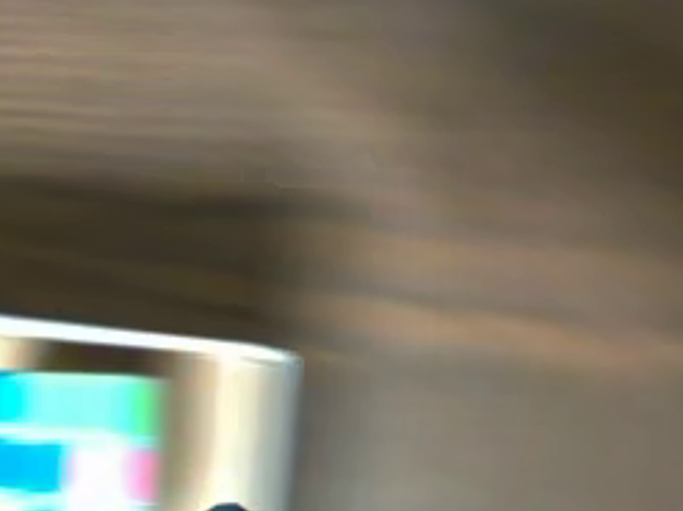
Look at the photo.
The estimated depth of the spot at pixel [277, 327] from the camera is 31.5 centimetres.
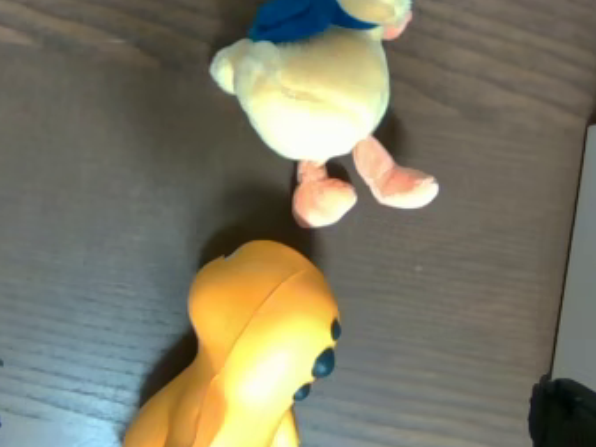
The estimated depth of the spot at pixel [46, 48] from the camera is 27.2 centimetres.
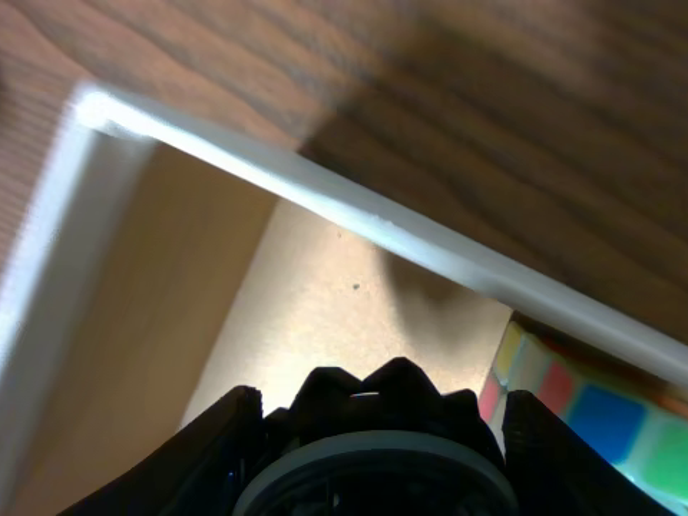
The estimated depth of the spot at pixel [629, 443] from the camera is 9.6 centimetres.
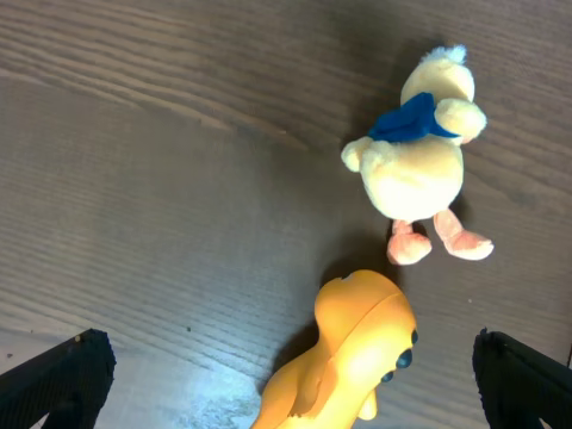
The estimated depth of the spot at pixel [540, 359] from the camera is 7.2 centimetres.
